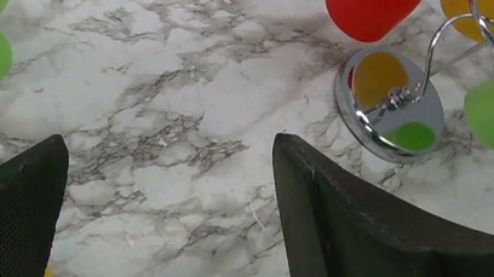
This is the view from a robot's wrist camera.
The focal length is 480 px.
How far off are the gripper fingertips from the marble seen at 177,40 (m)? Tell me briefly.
It's 0.379 m.
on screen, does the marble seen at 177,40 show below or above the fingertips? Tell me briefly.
In the 2D image, the marble seen at 177,40 is above the fingertips.
